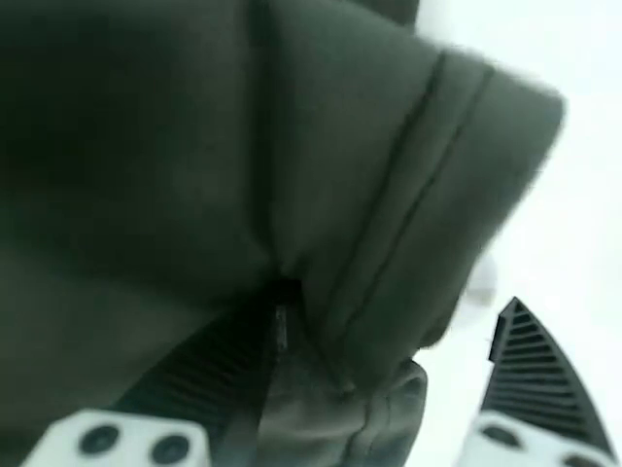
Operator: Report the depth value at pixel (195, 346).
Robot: Close to 0.10 meters.
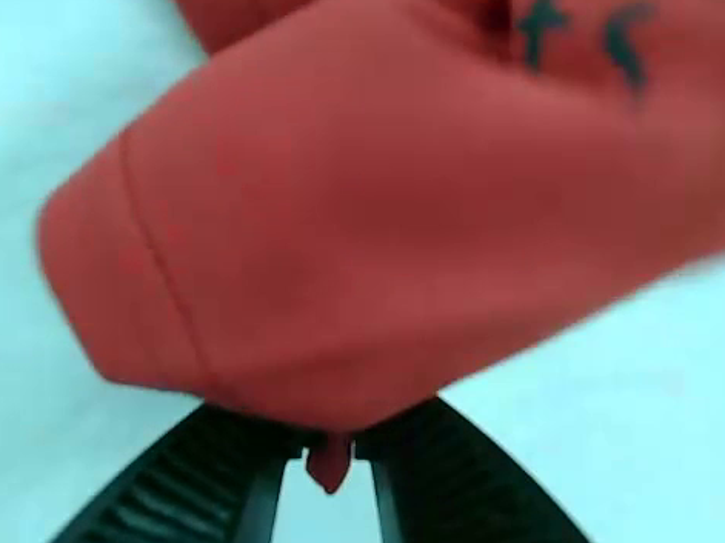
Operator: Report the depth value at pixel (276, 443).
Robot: Close to 0.11 meters.
